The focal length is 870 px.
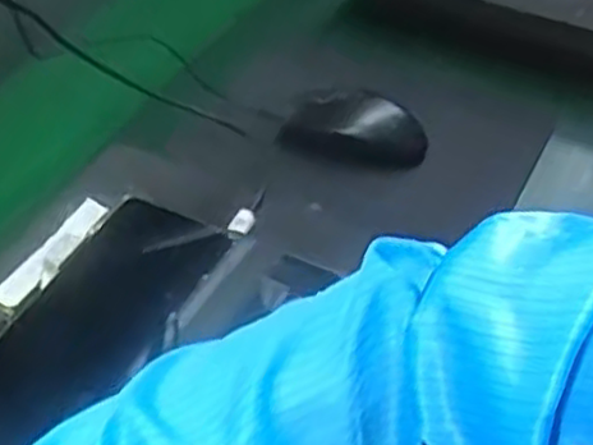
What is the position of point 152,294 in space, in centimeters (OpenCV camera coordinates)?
(-9.4, 4.7, 57.0)

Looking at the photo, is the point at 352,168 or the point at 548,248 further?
the point at 352,168

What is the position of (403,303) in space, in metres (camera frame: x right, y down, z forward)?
(0.044, 0.034, 0.362)

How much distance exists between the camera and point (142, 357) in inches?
22.67

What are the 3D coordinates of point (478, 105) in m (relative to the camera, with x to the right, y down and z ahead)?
(0.154, -0.099, 0.741)

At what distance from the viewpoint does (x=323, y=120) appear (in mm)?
687

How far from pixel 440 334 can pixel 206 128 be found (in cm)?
41.4

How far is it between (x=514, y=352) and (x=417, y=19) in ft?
1.749

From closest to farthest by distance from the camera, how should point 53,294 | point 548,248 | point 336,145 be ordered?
point 548,248
point 53,294
point 336,145

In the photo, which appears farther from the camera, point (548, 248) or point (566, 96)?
point (566, 96)

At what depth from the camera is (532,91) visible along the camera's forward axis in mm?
754

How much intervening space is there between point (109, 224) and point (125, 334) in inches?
2.93

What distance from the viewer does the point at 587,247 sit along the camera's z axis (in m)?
0.334

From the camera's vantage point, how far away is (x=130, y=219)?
0.589 meters

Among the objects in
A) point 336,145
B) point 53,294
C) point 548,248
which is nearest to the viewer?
point 548,248

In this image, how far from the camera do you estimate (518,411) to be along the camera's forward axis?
12.50 inches

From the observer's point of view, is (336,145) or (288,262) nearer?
(288,262)

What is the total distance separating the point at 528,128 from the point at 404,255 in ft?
1.328

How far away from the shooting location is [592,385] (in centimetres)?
31.5

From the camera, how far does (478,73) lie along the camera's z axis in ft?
2.486

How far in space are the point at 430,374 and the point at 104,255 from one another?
0.954 ft

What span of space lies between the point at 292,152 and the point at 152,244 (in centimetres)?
17.1

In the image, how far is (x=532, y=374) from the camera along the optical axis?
314mm
